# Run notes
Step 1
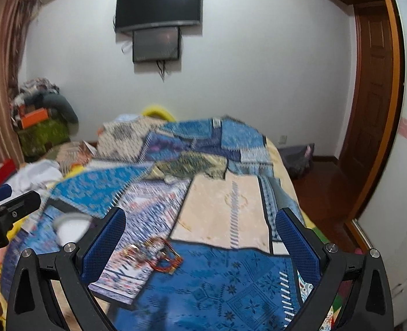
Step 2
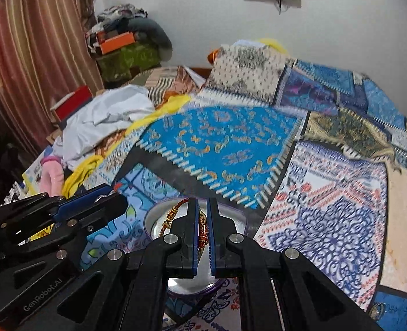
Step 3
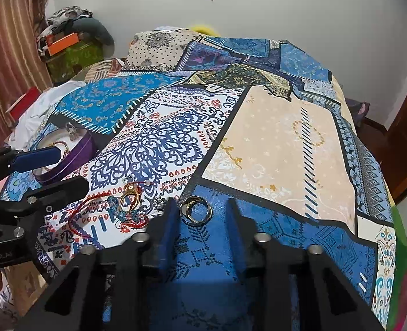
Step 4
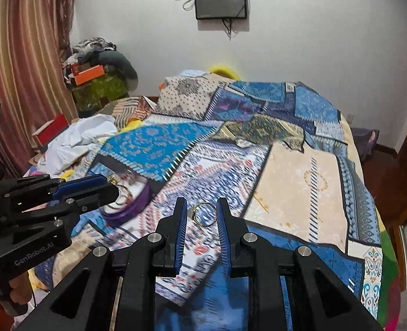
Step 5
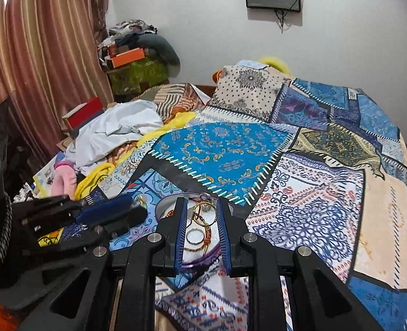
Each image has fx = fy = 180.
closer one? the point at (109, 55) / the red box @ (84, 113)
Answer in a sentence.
Pretty sure it's the red box @ (84, 113).
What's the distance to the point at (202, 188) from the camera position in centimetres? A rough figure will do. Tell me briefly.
About 28 cm from the camera.
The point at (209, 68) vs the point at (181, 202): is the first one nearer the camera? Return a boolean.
False
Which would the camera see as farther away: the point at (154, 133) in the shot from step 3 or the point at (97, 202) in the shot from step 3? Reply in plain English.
The point at (154, 133) in the shot from step 3, by depth.
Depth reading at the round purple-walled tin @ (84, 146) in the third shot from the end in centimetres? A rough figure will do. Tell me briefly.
Maybe 20 cm.
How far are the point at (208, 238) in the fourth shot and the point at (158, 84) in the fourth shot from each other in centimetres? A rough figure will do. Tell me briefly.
roughly 172 cm
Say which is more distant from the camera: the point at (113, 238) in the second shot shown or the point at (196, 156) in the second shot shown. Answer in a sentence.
The point at (196, 156) in the second shot shown is the farther one.
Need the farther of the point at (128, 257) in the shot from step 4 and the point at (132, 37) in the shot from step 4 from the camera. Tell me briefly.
the point at (132, 37) in the shot from step 4
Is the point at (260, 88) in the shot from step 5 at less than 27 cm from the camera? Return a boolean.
False
